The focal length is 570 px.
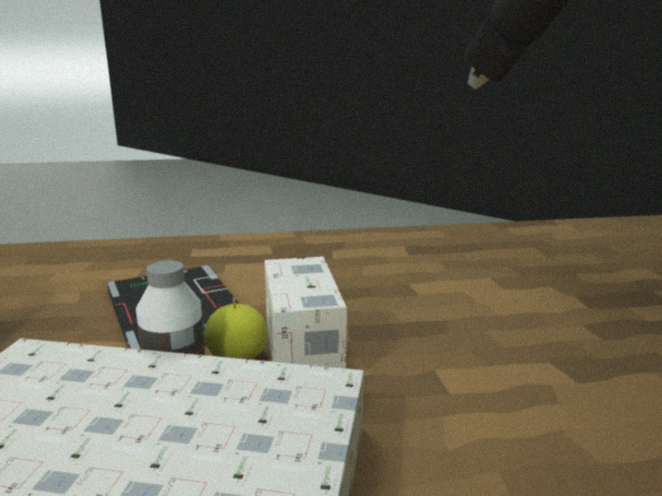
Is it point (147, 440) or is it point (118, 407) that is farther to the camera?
point (118, 407)

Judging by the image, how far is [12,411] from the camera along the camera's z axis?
1.305ft

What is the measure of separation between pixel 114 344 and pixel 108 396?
0.191m

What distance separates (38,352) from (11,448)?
124 mm

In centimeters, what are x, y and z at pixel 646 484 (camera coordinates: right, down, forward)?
(22.7, 17.1, 41.0)

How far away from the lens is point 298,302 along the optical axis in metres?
0.504

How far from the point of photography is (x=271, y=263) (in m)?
0.593

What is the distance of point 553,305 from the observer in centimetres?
68.8

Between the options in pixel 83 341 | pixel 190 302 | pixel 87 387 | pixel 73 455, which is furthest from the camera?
pixel 83 341

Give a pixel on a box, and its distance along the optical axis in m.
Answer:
(304, 313), 0.493 m

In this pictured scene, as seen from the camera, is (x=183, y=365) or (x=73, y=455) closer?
(x=73, y=455)

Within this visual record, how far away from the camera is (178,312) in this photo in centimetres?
47.5

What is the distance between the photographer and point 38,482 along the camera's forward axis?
33.4 centimetres

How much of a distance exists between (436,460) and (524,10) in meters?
0.473

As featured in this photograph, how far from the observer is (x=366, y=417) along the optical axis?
0.482 meters

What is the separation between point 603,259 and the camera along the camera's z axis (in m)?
0.835

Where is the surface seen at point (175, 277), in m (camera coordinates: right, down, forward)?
(-0.129, 0.025, 0.476)

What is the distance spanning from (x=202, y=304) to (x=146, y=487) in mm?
338
